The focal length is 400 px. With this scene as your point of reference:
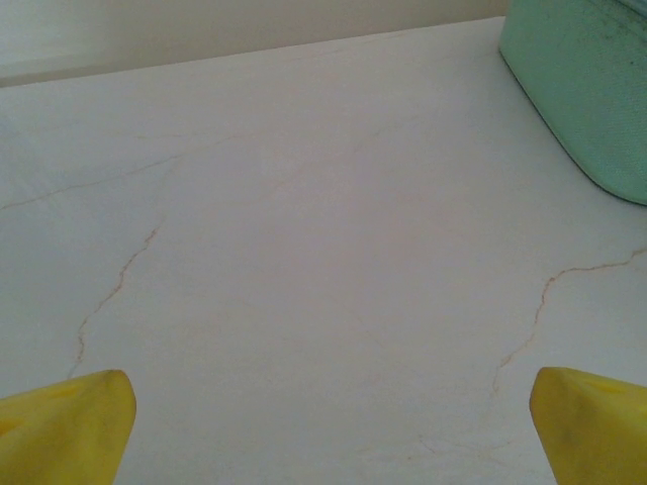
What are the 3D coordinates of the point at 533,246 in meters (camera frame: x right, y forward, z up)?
(0.104, 0.196, -0.002)

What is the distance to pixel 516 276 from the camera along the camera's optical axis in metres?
0.186

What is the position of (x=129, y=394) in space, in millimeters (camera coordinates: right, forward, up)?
(-47, 95, -37)

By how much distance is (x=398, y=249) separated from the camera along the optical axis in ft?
0.666

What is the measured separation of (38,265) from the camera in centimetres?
21.8

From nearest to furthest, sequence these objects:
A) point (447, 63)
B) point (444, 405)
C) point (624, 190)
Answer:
point (444, 405), point (624, 190), point (447, 63)

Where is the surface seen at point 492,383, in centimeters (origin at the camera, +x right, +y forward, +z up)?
(6.6, 15.5, -5.6)

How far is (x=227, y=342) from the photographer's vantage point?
0.582 ft

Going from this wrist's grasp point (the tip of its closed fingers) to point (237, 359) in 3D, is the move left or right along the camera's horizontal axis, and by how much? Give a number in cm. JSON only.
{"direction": "left", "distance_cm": 3.9}

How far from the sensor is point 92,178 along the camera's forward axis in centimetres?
26.7

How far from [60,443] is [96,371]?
11.6 centimetres

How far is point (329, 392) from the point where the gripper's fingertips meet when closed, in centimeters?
7.0

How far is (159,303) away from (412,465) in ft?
0.440

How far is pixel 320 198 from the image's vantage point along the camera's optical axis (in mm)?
233

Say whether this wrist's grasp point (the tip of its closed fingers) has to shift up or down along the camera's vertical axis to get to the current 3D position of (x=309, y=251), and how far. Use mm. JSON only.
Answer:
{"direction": "up", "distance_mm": 30}

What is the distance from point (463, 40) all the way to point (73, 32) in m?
0.362

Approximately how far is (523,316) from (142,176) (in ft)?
0.786

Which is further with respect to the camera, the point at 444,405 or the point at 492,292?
the point at 492,292

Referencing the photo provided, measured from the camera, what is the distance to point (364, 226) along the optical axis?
8.46 inches

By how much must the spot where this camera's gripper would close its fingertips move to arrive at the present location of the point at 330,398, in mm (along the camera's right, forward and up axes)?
(1, 64, -27)

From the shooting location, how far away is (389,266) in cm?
19.7

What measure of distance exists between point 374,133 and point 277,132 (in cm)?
6.8

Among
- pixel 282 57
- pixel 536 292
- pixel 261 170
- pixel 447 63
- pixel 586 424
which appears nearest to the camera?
pixel 586 424

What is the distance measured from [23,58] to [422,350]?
0.460 m

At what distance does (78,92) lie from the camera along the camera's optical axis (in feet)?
1.160

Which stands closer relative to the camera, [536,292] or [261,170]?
[536,292]
